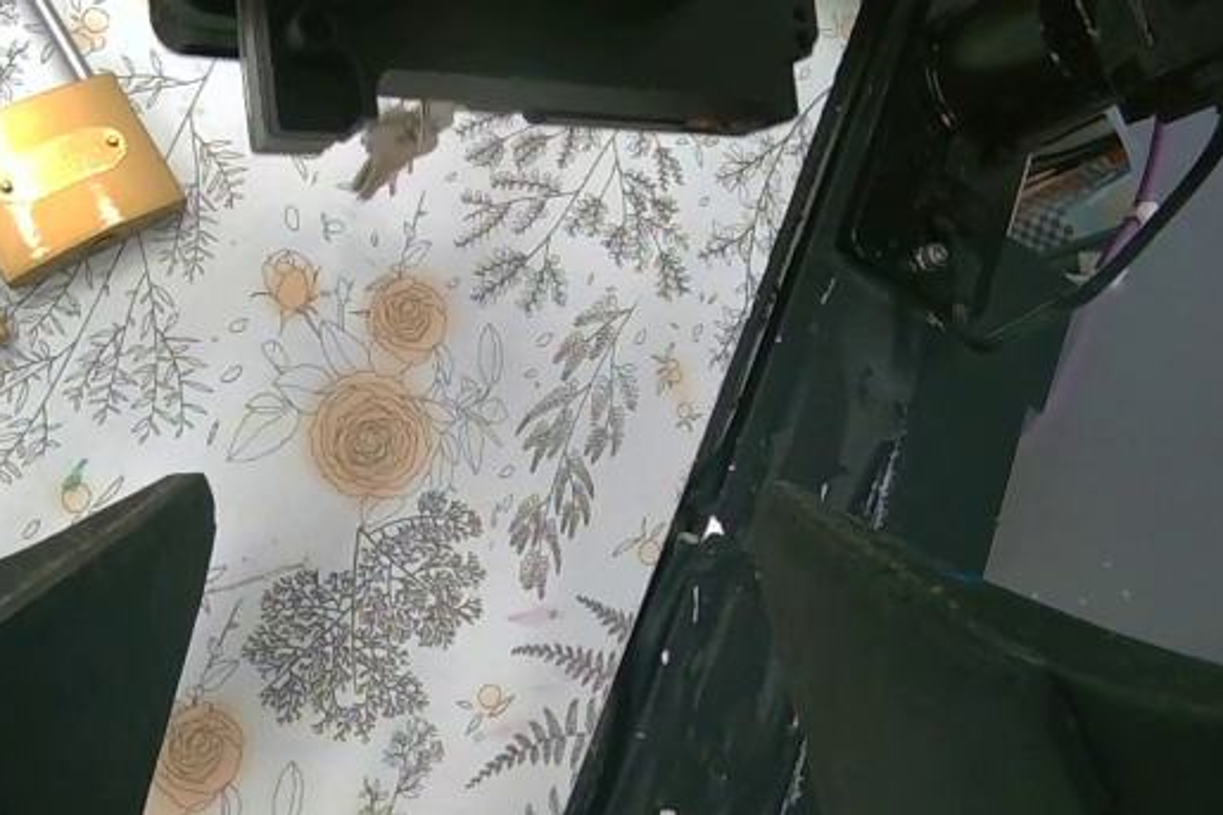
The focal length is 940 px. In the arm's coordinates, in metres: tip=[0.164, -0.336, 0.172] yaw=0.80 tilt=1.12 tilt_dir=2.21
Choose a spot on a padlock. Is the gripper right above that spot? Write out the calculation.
Padlock: at (58, 177)
Where the gripper would land: (330, 545)
Gap right in the picture ≈ -0.086 m
Gap up in the picture ≈ 0.101 m
Picture right, in the arm's axes = (cos(yaw), sin(yaw)) = (cos(0.80), sin(0.80)) = (0.697, 0.717)
Picture up, in the arm's axes = (-sin(yaw), cos(yaw)) = (-0.717, 0.697)
Move = gap right × picture right + gap up × picture up = -0.086 × (0.697, 0.717) + 0.101 × (-0.717, 0.697) = (-0.132, 0.009) m
Target = tip + move = (0.164, -0.336) + (-0.132, 0.009) = (0.032, -0.327) m
Length of the move = √((-0.132)² + 0.009²) = 0.132 m
Lined up (within 0.02 m)? 0.132 ≥ 0.02, so no
